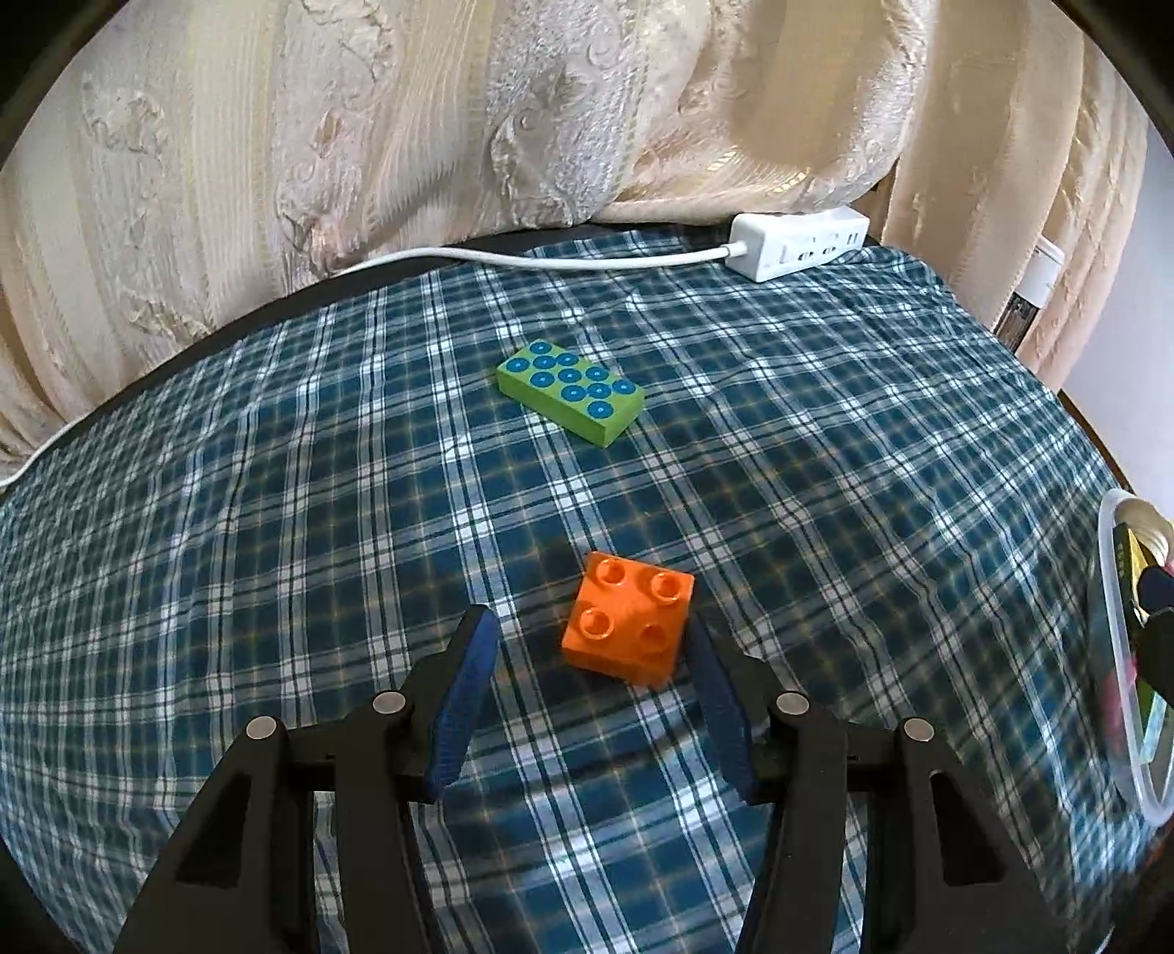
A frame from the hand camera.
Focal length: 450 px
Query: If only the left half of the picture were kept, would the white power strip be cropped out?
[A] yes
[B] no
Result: A
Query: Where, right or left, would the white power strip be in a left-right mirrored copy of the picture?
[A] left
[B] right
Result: A
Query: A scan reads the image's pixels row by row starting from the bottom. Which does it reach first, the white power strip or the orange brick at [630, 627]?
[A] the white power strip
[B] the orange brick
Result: B
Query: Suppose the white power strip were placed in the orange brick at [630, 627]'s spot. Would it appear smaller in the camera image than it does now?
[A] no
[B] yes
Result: A
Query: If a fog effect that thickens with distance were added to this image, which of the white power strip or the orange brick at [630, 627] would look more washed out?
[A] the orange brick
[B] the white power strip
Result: B
